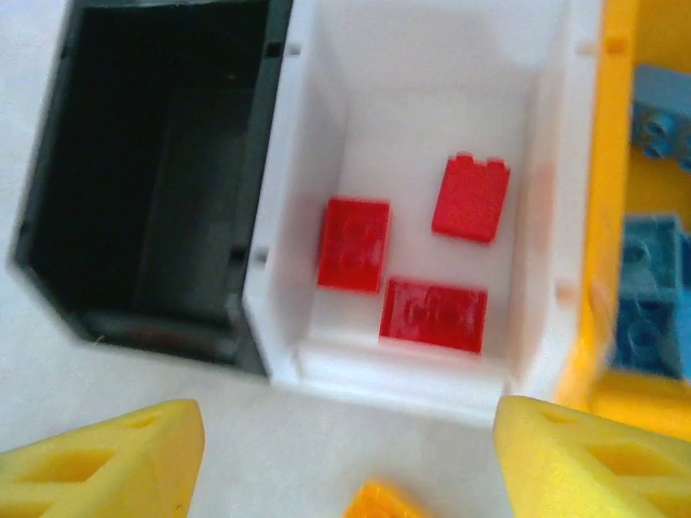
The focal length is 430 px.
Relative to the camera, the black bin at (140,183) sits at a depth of 26 centimetres.
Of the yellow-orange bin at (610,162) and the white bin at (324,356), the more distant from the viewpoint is the white bin.
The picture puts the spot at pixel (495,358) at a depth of 21 centimetres.
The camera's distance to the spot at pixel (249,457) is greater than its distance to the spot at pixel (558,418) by 16 centimetres.
